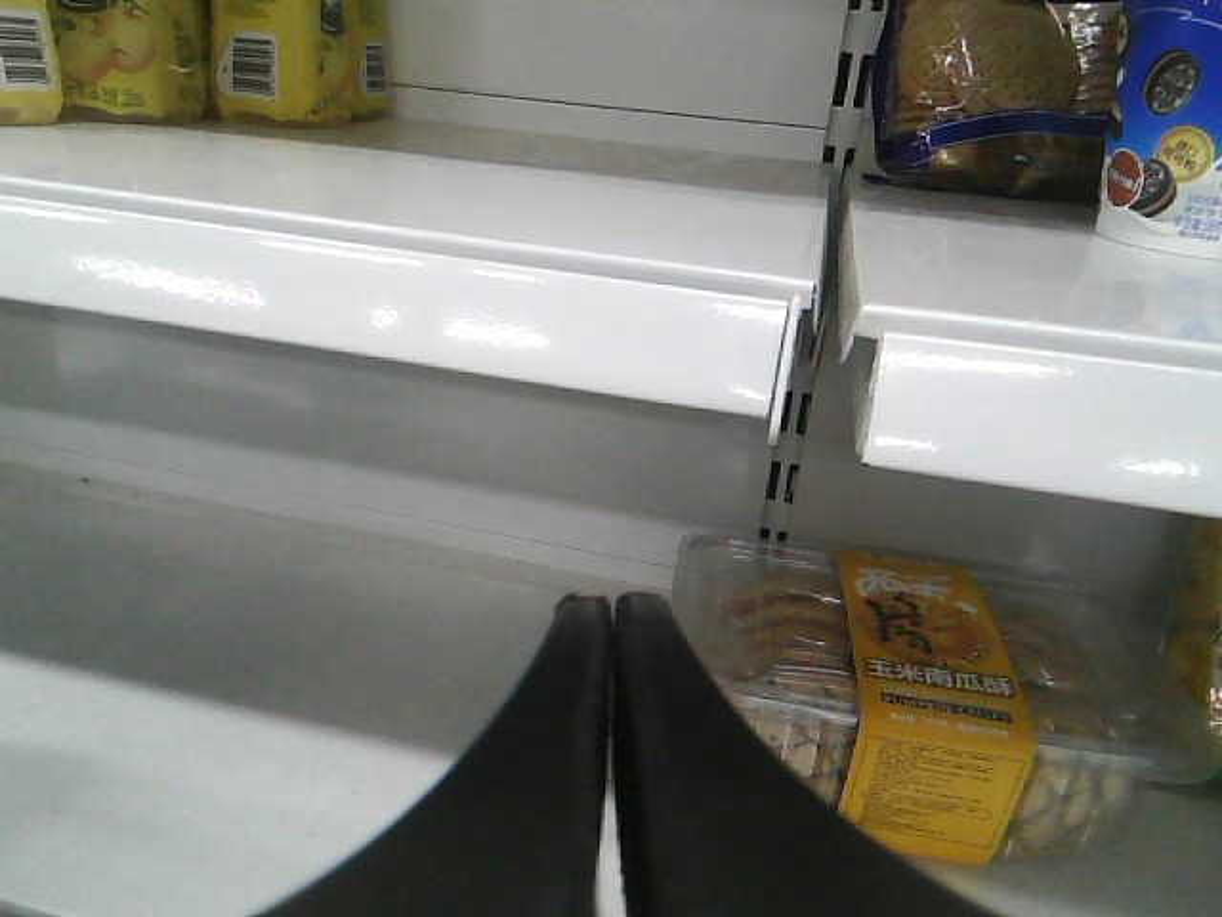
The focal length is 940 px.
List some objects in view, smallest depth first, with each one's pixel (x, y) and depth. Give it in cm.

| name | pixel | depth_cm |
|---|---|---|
| blue canister | [1161, 184] | 30.6 |
| yellow snack package | [29, 69] | 38.4 |
| brown snack bag | [1012, 98] | 41.1 |
| yellow snack package | [121, 60] | 41.9 |
| yellow snack package | [281, 62] | 46.7 |
| yellow snack package | [369, 96] | 54.5 |

